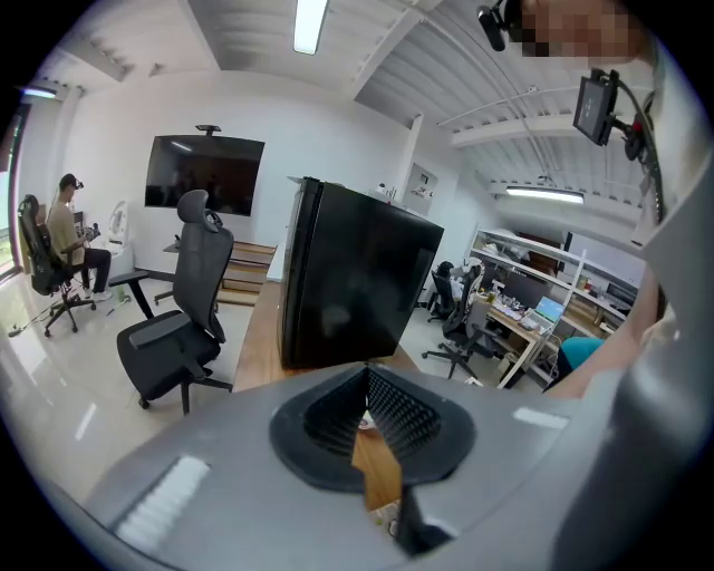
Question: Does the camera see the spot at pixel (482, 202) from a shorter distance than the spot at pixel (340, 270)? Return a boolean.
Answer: False

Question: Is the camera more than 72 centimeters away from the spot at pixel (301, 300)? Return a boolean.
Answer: False

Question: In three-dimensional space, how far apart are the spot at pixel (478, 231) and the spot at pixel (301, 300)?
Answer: About 360 centimeters

